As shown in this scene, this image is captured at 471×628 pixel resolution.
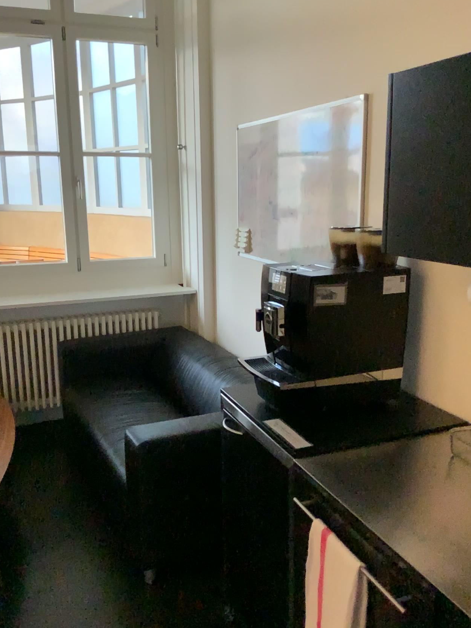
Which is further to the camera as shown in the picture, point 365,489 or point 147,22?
point 147,22

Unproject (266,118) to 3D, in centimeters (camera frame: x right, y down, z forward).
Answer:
(15, -94, 289)

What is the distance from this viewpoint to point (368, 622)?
1.30 metres

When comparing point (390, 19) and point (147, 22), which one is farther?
point (147, 22)

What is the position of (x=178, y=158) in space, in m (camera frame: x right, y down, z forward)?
(-0.39, -1.06, 4.08)

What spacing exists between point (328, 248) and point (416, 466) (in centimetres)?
109

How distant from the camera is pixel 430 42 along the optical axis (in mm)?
1810

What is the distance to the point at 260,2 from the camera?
9.31 ft

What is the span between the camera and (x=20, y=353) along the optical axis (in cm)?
396

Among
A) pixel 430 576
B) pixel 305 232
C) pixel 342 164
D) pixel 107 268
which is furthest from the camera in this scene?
pixel 107 268

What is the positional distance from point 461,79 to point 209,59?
8.40ft

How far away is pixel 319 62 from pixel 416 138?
3.81ft

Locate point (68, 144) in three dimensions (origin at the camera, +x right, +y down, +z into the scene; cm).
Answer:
(-111, -113, 396)

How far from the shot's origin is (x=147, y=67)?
4.19m

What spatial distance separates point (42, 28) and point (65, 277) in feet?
5.24

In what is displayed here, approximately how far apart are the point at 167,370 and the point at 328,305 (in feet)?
6.84

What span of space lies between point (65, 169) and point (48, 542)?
238 centimetres

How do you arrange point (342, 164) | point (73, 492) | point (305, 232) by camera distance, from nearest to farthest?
point (342, 164) → point (305, 232) → point (73, 492)

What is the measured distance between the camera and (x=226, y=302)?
3.58 metres

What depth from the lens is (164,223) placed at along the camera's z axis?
4.34m

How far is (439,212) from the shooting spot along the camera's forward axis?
53.2 inches

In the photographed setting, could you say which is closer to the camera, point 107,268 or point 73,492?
point 73,492

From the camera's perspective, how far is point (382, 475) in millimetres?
1513
